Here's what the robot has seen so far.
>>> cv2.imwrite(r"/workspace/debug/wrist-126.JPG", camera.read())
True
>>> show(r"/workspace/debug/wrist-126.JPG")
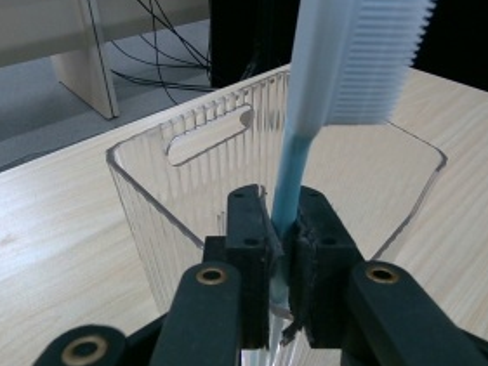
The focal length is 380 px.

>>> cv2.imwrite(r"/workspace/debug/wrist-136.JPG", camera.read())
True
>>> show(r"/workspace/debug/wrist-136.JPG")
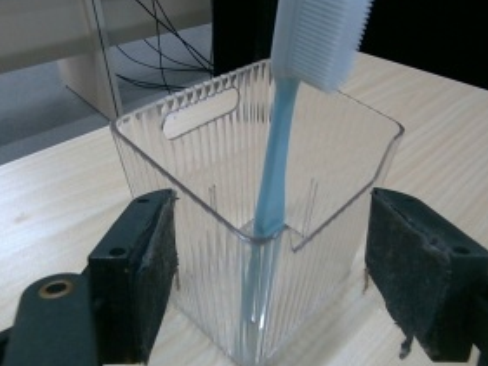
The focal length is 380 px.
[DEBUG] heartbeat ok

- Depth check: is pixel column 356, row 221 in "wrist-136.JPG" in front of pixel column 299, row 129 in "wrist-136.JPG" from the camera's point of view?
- yes
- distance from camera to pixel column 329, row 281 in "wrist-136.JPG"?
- about 20.8 cm
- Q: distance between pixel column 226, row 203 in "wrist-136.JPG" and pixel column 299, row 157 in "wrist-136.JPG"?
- about 5.5 cm
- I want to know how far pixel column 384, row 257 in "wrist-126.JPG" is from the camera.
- about 14.5 cm
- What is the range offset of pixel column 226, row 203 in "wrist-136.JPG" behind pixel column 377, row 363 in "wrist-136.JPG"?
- about 4.7 cm
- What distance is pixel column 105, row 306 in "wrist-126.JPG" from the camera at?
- about 21.2 cm
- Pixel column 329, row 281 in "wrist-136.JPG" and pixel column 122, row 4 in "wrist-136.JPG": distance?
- about 140.6 cm
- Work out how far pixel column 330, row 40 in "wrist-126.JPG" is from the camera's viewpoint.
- about 6.9 cm
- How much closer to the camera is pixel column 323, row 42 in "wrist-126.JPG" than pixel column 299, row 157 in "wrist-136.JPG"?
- 16.3 cm
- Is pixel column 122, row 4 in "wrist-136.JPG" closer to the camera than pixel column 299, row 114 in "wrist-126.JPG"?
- no
